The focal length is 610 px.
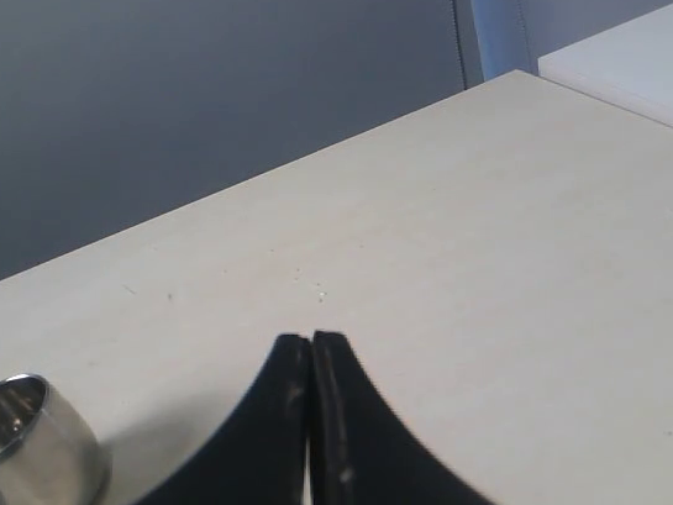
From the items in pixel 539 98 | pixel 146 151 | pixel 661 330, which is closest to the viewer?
pixel 661 330

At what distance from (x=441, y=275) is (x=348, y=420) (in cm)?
36.5

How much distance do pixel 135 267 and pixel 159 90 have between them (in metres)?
0.369

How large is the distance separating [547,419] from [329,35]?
71.8 cm

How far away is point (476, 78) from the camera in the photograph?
1011 mm

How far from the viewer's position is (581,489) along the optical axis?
29.1 centimetres

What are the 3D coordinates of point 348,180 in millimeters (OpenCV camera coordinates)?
(12, -72, 609)

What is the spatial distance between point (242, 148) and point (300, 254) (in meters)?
0.469

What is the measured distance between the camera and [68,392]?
466 mm

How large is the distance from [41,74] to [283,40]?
1.112ft

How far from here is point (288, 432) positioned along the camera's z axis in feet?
0.269

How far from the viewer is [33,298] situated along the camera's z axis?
61.0 cm

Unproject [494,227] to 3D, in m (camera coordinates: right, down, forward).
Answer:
(0.120, -0.019, 0.469)

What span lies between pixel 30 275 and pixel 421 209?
1.418 feet

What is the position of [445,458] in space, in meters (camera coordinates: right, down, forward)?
(0.055, 0.105, 0.324)

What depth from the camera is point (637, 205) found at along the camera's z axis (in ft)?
1.442

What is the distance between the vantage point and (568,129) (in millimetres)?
554

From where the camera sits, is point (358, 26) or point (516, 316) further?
point (358, 26)

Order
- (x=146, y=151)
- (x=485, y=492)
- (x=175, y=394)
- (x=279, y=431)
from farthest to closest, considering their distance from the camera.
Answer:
(x=146, y=151), (x=175, y=394), (x=485, y=492), (x=279, y=431)

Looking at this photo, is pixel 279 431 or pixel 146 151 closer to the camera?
pixel 279 431

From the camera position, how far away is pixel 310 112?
953mm

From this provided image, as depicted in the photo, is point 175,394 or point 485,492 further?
point 175,394

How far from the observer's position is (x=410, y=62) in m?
0.965
